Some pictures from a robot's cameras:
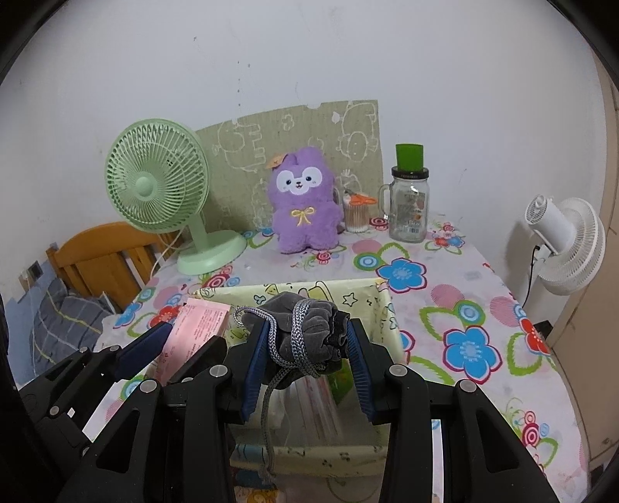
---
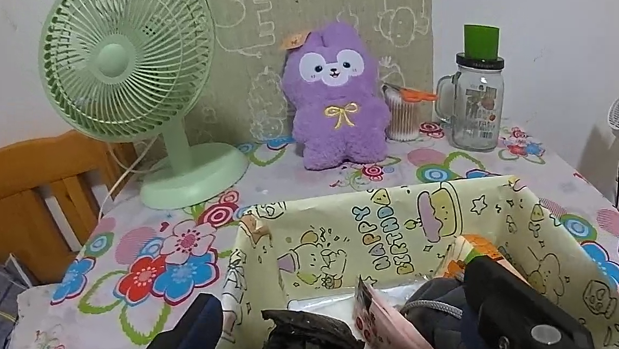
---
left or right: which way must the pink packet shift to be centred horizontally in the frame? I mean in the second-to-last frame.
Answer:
right
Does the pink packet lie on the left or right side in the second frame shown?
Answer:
right
